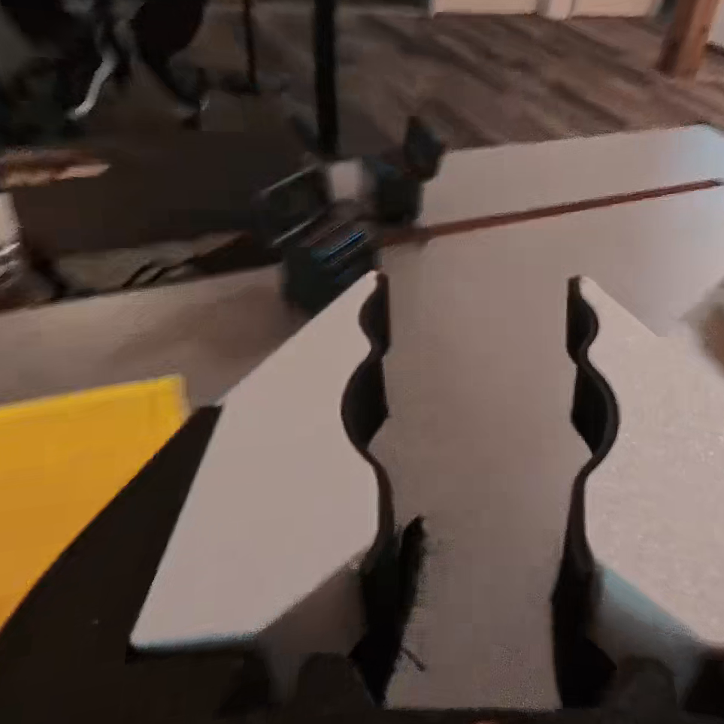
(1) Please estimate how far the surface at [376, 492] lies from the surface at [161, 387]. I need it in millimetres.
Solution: 227 millimeters
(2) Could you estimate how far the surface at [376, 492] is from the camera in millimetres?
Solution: 81 millimeters
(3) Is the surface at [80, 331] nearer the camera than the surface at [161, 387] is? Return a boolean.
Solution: False
